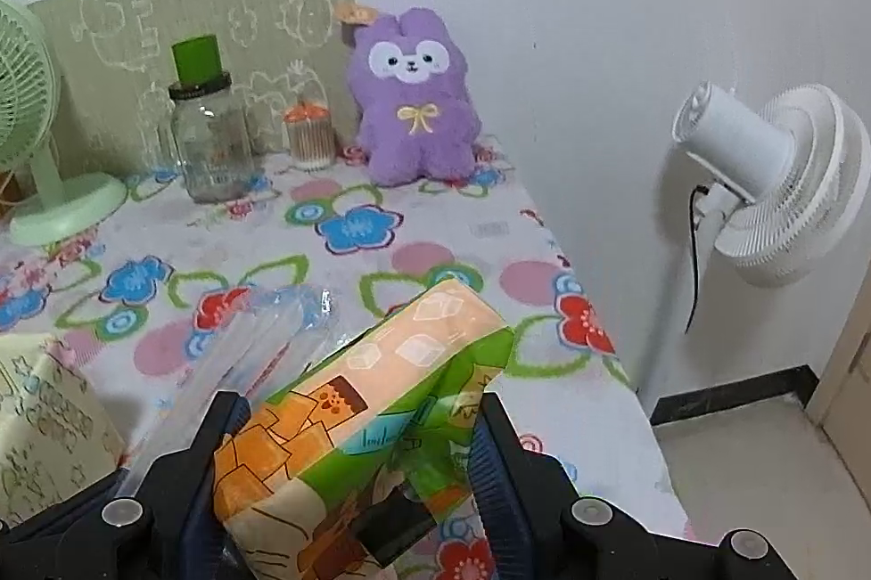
Q1. Starting from the purple plush bunny, which way in the image do you go to reach the white floor fan: up or down?
1: up 2: down
A1. 2

Q2. Along the horizontal axis of the image, is the purple plush bunny left or right of the white floor fan?
1: right 2: left
A2. 2

Q3. Does the purple plush bunny measure under 0.2 meters across?
1: No 2: Yes
A3. 2

